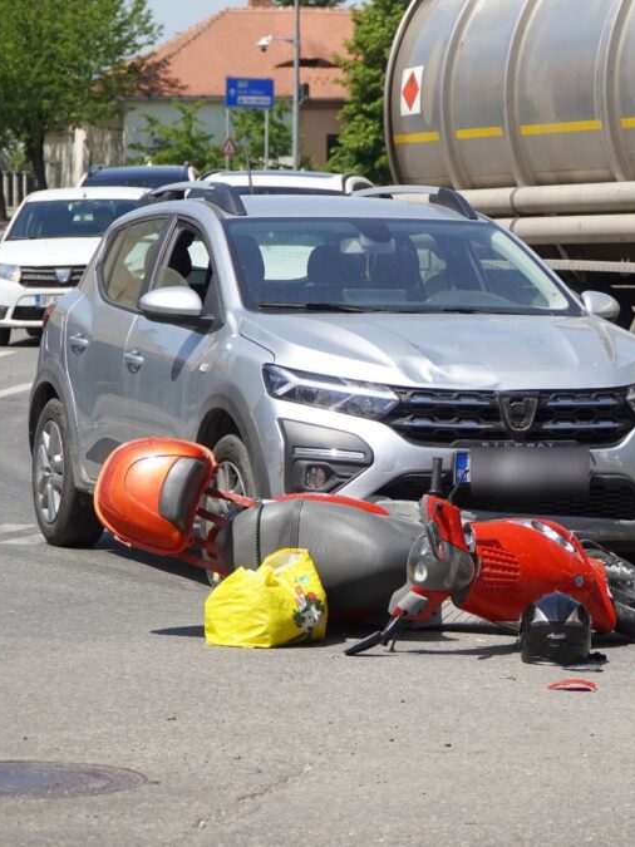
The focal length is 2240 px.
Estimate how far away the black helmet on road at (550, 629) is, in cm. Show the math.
Opposite edges: (555, 593), (555, 664)
Actual span ~ 24.2 cm
Span in the image = 664 - 593 = 71 px
Distance = focal length * actual span / span in the image = 2240 * 24.2 / 71 = 763.5 cm
